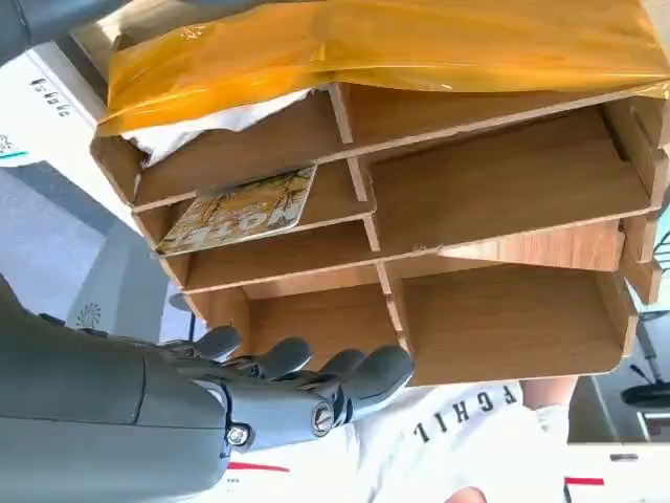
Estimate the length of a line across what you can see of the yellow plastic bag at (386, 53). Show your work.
Physical span ≈ 20.1 cm
Opposite edges: (109, 75), (655, 33)
Span in the image = √((655 - 109)² + (75 - 33)²) = 548 px
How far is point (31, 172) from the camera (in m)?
1.496
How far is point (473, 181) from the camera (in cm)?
19.2
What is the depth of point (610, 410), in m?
2.140
